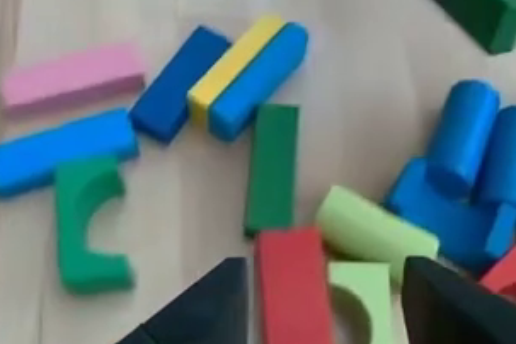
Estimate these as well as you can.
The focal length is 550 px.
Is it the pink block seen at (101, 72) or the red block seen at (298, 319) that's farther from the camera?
The pink block
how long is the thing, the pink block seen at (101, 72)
0.077 m
